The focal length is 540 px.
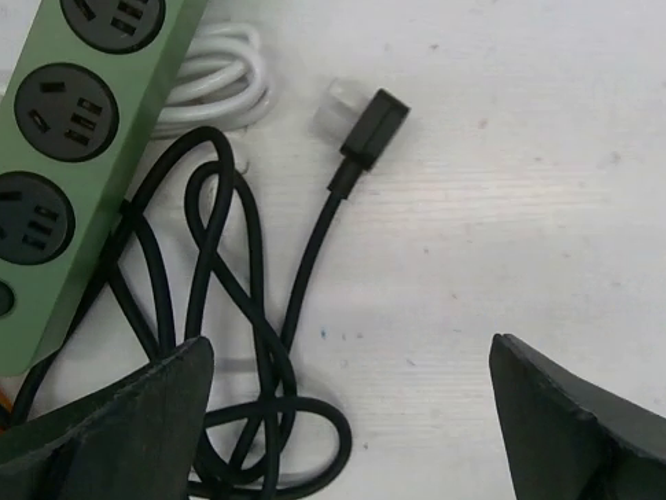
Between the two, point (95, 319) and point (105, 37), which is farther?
point (95, 319)

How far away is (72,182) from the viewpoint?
0.218m

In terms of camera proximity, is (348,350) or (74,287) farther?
(348,350)

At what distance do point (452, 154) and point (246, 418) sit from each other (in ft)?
0.537

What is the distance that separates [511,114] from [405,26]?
70mm

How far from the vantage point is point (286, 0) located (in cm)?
26.6

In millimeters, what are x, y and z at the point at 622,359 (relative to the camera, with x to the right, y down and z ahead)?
(158, 60, 277)

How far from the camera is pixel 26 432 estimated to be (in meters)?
0.092

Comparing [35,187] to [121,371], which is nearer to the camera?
[35,187]

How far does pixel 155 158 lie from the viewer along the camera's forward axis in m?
0.265

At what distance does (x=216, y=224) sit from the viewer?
0.243m

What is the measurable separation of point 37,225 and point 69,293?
0.032 meters

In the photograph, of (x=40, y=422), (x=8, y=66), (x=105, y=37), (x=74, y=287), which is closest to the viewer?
(x=40, y=422)

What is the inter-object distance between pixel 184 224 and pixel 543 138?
7.39 inches

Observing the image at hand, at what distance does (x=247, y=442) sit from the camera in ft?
0.871

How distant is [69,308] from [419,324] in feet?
0.534

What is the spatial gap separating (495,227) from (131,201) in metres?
0.181

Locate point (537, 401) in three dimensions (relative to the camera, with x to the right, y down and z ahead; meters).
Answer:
(0.041, 0.030, 0.103)

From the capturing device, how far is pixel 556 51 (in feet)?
0.884

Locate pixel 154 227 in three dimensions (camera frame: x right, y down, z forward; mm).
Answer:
(-87, -11, 270)

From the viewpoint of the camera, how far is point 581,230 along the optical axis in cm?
27.4

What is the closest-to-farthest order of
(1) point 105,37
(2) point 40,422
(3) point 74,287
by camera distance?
(2) point 40,422 < (1) point 105,37 < (3) point 74,287

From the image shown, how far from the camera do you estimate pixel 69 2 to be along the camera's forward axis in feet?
0.669
